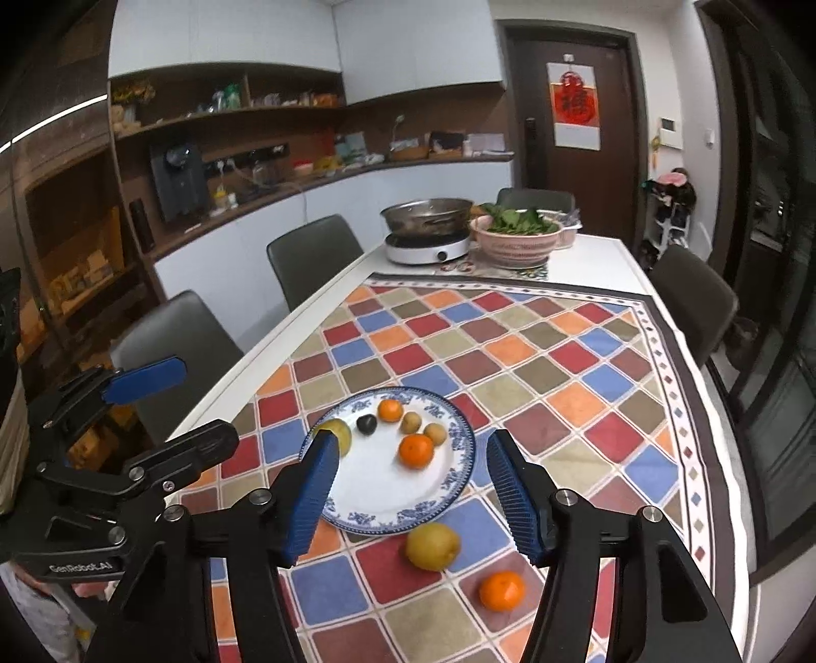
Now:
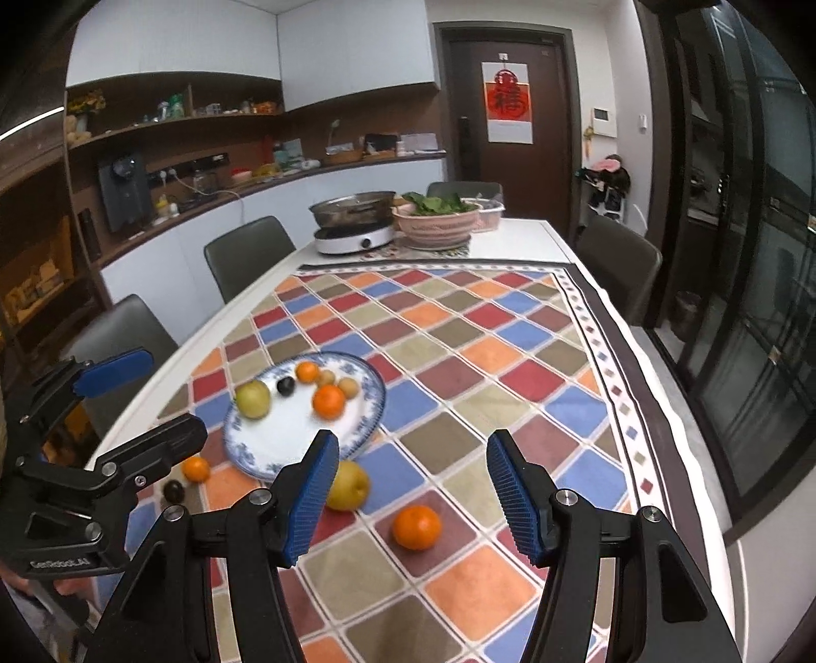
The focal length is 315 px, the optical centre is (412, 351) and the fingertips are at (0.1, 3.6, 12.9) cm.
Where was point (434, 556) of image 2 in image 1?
[512, 615]
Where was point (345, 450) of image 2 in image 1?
[433, 506]
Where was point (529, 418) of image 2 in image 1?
[609, 480]
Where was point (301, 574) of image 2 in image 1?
[383, 625]
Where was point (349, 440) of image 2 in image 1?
[437, 496]
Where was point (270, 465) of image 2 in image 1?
[352, 515]
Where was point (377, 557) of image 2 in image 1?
[459, 613]
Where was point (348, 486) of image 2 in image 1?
[441, 549]
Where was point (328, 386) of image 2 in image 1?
[417, 434]
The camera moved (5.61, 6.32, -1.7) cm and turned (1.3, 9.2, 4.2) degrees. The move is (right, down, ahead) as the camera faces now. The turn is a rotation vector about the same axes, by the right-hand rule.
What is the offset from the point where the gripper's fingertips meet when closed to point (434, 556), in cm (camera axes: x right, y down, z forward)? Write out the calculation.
Match in image 1: (512, 615)
Lens distortion: too large to triangulate
Estimated depth ~ 22.4 cm
Right of the camera ~ 1.8 cm
Down from the camera ~ 17.2 cm
From the fingertips = (right, down, depth) - fingertips = (1.8, 17.2, 22.4) - (0.1, 3.6, 12.9) = (1.7, 13.6, 9.5) cm
Between the fingers? no
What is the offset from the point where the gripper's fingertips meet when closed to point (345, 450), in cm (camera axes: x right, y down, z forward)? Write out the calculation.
Match in image 1: (433, 506)
Lens distortion: too large to triangulate
Estimated depth ~ 31.1 cm
Right of the camera ~ -7.0 cm
Down from the camera ~ 10.3 cm
From the fingertips = (right, down, depth) - fingertips = (-7.0, 10.3, 31.1) - (0.1, 3.6, 12.9) = (-7.1, 6.7, 18.2) cm
Between the fingers? no
